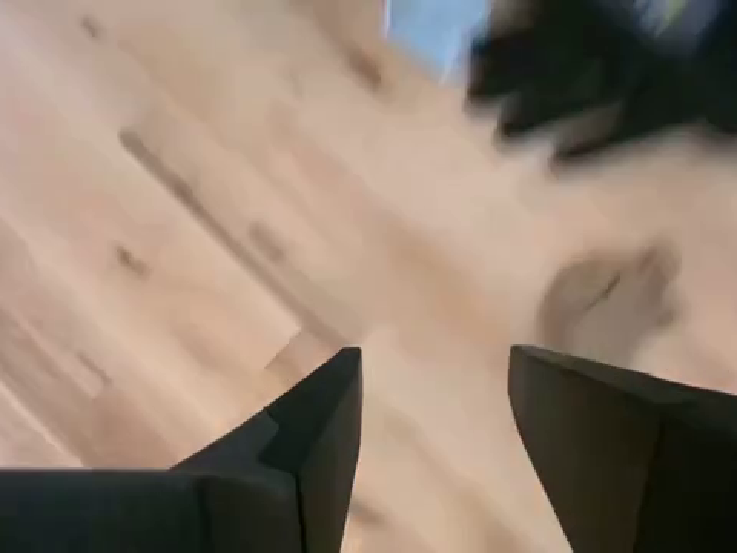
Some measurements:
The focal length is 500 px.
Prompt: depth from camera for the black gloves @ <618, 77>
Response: 0.263 m.

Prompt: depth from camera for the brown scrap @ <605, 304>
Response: 0.269 m.

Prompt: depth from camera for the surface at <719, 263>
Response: 0.280 m.

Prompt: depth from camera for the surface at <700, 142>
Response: 0.276 m.

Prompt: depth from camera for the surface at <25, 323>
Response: 0.334 m.

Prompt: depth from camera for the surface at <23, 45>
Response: 0.323 m.

